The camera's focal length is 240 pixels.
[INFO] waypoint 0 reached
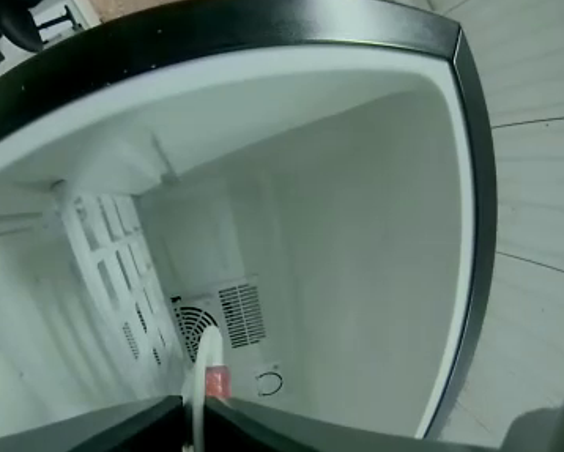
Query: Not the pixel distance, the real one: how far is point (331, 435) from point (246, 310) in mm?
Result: 233 millimetres
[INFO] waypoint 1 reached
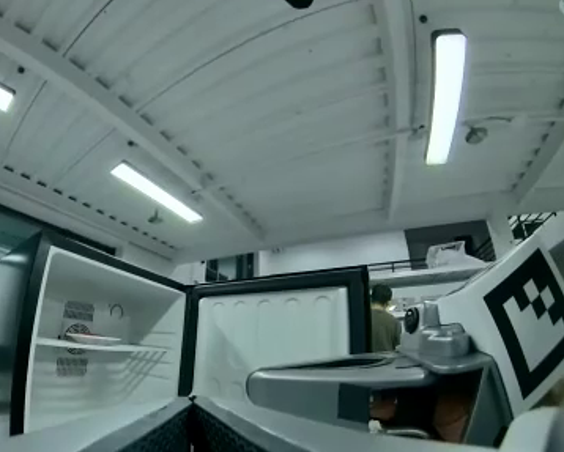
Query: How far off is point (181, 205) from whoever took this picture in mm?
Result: 2468 millimetres
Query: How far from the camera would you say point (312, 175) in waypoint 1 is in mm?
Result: 2843 millimetres
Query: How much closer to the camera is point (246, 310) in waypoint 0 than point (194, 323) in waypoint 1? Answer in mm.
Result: 240 millimetres
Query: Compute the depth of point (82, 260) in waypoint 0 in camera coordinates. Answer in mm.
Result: 87 millimetres
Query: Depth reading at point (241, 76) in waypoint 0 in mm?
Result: 60 millimetres
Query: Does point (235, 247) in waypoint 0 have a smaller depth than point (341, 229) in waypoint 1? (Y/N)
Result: Y
